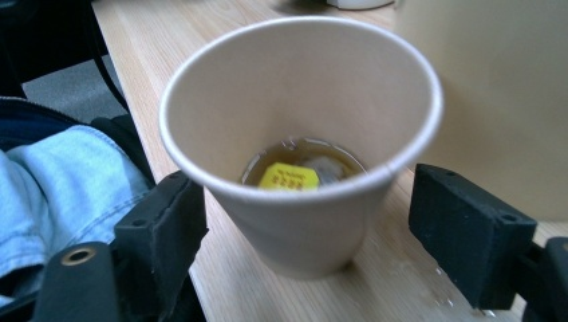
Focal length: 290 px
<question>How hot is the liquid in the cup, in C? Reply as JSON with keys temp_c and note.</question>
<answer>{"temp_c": null, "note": "can't tell temperature from a photo"}</answer>
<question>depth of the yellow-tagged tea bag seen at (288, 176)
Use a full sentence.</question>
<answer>Seen from the camera, the yellow-tagged tea bag seen at (288, 176) lies at a depth of 101 millimetres.</answer>
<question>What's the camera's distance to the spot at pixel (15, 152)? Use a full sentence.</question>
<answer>The depth at the spot at pixel (15, 152) is 268 millimetres.</answer>
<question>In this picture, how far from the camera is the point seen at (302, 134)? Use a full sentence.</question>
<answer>The point seen at (302, 134) appears at a camera distance of 117 millimetres.</answer>
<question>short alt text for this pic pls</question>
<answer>Cup of tea between dark gripper fingers</answer>
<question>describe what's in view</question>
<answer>A pale paper-style cup stands on a light wood-grain table between two dark gripper fingers, with some brownish liquid and a yellow tag inside. A large beige object is behind it on the right. On the left, past the table edge, there's light blue and dark fabric.</answer>
